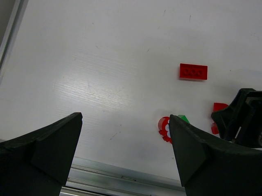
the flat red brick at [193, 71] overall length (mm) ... 64
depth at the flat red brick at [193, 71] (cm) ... 35.9
